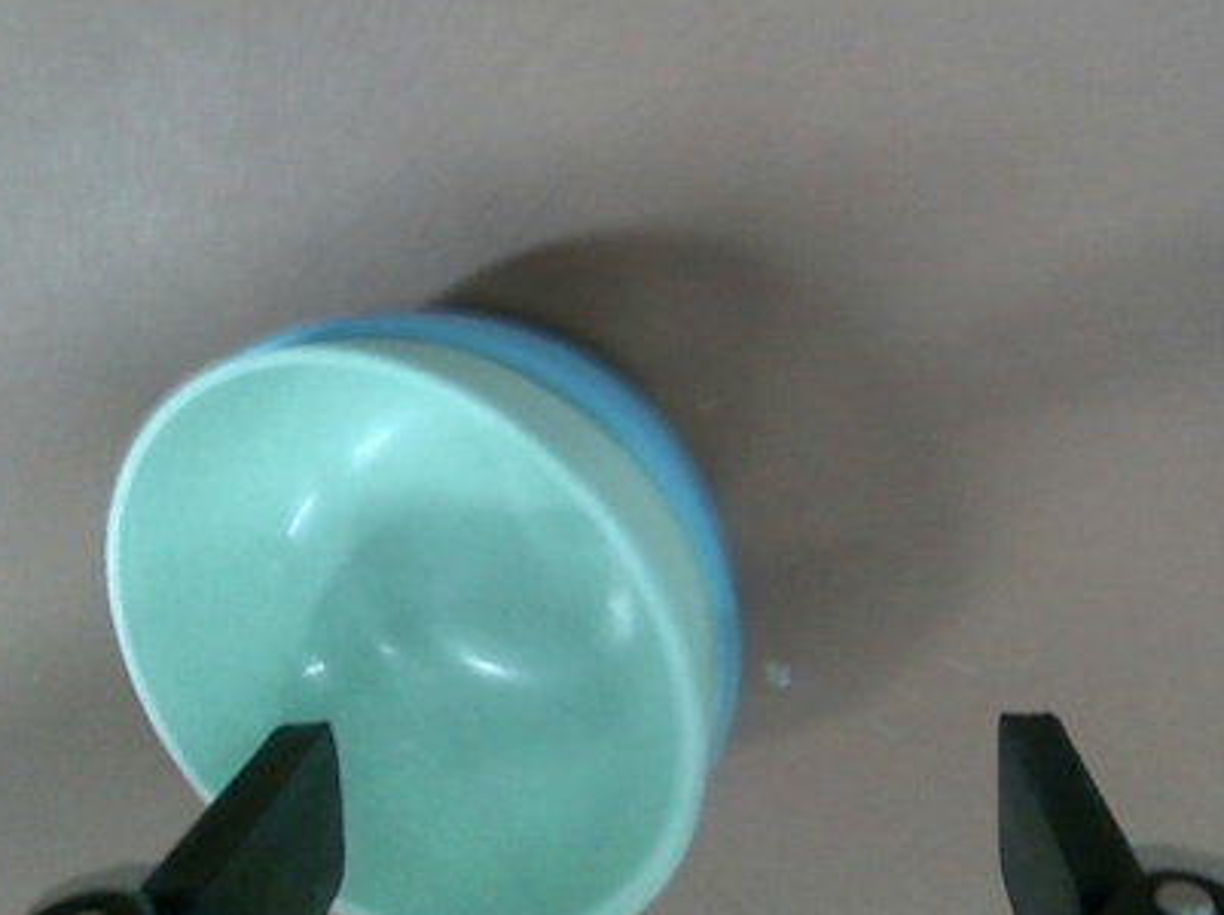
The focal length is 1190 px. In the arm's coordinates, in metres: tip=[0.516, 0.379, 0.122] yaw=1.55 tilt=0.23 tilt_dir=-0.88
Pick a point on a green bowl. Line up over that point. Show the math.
Green bowl: at (407, 648)
Spot straight below the gripper: (793, 420)
Error right in the image ≈ -0.083 m
Error up in the image ≈ -0.043 m
Image right, in the arm's axes = (cos(yaw), sin(yaw)) = (cos(1.55), sin(1.55)) = (0.021, 1.000)
Image up, in the arm's axes = (-sin(yaw), cos(yaw)) = (-1.000, 0.021)
Move = error right * image right + error up * image up = -0.083 * (0.021, 1.000) + (-0.043) * (-1.000, 0.021) = (0.041, -0.084) m
New position = tip + move = (0.516, 0.379) + (0.041, -0.084) = (0.557, 0.295) m
Distance to move = sqrt(0.041^2 + (-0.084)^2) = 0.093 m
Lined up to begin with (within 0.02 m)? 0.093 >= 0.02, so no
